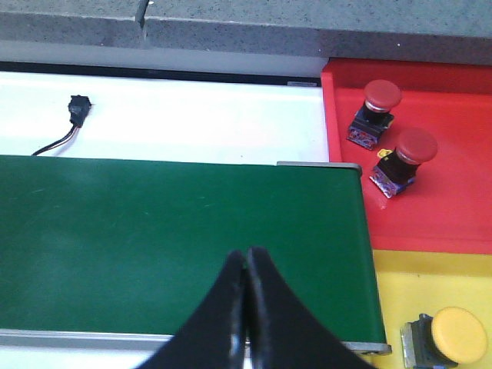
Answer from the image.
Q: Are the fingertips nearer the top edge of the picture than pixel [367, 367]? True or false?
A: True.
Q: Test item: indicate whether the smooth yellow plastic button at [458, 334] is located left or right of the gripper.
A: right
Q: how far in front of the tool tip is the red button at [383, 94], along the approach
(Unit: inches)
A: 11.5
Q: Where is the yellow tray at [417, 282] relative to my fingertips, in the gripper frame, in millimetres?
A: right: 160, then down: 150, then forward: 206
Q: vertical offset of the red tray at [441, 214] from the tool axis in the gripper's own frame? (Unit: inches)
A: down: 4.2
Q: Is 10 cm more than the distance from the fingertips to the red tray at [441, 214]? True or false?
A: False.
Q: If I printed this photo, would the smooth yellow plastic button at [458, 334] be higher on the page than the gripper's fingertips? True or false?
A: False.
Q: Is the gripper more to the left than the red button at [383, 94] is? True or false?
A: True.
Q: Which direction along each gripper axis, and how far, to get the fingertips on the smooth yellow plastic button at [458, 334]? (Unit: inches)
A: right: 5.7, then down: 4.9, then forward: 4.4
